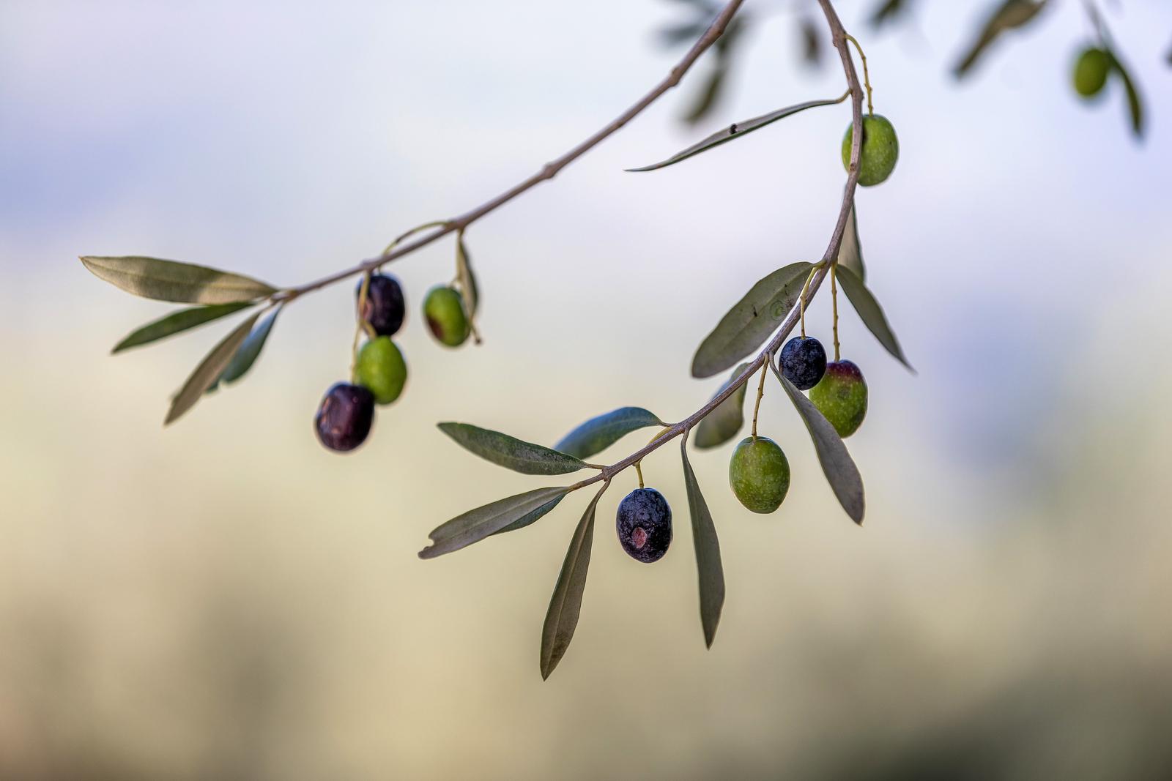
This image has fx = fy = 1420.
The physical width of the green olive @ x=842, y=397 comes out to 0.6 inches.
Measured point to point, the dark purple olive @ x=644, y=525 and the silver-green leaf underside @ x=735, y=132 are 4.0 inches apart.
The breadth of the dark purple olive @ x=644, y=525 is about 0.6 inches.
